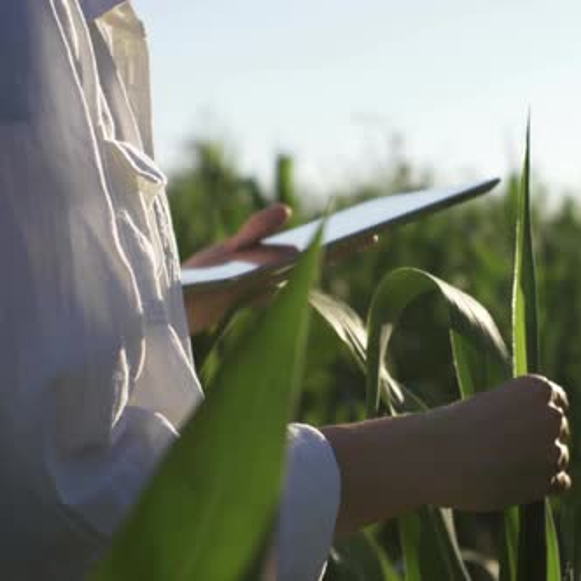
Q: So how far is the point at <16, 23> from the tablet at <340, 231>? Answer in meters. Tell me briefly.
A: ~0.398 metres
Q: What's the camera depth reading for the tablet at <340, 231>? Answer in meters. Tell me briefly.
A: 1.528 metres, roughly.
Q: What's the z-distance of the point at <328, 452> from the camera? Answer in meters. Tell me briefly.
A: Looks like 1.211 metres.
Q: How much distance separates the camera from the point at <69, 137>? Answer in meters. Tell me briefly.
A: Estimated at 1.182 metres.
